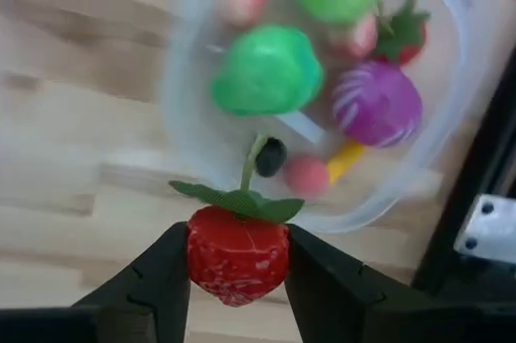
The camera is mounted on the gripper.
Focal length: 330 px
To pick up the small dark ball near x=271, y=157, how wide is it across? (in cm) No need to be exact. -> 2 cm
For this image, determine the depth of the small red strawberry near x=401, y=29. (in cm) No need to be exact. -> 20 cm
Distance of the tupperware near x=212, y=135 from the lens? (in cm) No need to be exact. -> 23 cm
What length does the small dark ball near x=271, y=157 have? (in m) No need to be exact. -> 0.03 m
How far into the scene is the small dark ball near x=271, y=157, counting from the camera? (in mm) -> 221 mm
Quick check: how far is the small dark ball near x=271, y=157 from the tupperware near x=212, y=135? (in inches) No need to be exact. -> 2 in
